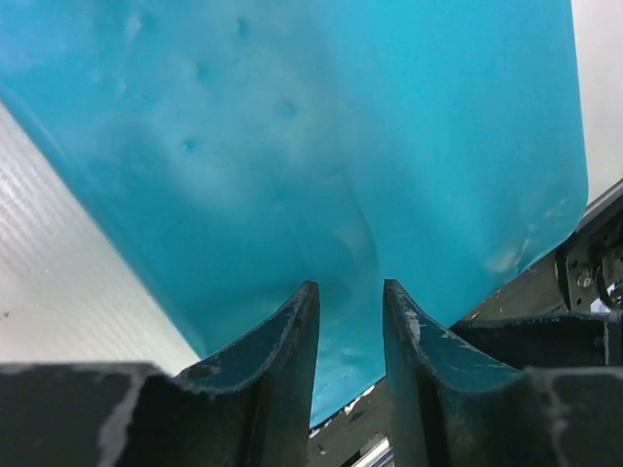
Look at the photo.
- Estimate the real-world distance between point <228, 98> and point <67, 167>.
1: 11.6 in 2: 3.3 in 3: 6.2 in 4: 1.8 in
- 4
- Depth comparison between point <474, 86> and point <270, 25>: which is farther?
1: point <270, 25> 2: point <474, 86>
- 2
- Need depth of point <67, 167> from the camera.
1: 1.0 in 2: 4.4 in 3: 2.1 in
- 2
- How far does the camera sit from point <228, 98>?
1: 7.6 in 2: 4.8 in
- 2
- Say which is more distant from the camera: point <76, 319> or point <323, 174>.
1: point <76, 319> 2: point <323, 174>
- 1
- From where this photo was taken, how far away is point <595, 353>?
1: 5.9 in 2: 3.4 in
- 1
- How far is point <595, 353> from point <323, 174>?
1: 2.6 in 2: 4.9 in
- 2
